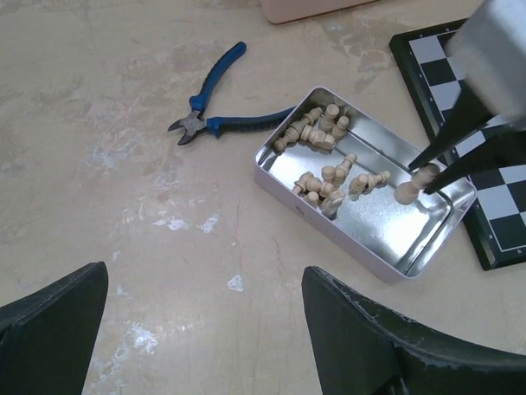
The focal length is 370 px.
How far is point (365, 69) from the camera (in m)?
0.45
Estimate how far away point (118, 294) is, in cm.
39.8
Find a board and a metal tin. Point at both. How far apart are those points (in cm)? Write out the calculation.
Board: pixel (524, 218), depth ≈ 37.1 cm
Metal tin: pixel (392, 234), depth ≈ 39.1 cm
Offset across the image ≈ 12.6 cm
Depth offset = 39.1 - 37.1 = 2.0 cm
Distance = √(offset across the image² + depth offset²) = √(12.6² + 2.0²) = 12.8 cm
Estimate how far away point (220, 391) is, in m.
0.36
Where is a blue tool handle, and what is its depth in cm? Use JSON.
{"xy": [198, 100], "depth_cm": 43.2}
